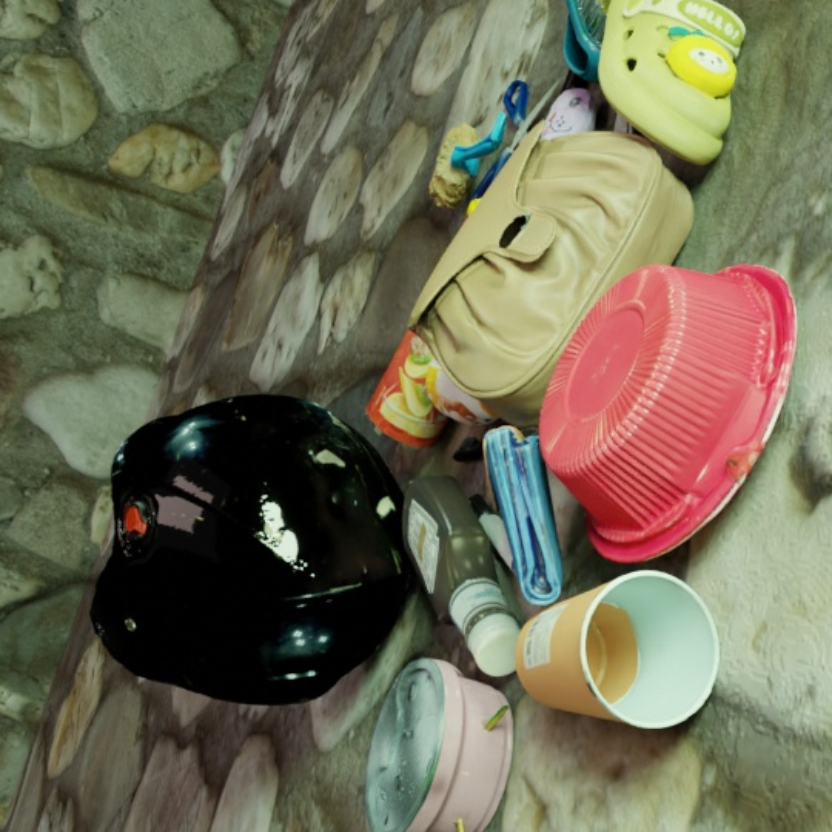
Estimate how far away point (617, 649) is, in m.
0.731
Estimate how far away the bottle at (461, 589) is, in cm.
100.6
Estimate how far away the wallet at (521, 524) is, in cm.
86.8
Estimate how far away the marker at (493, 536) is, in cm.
101.4
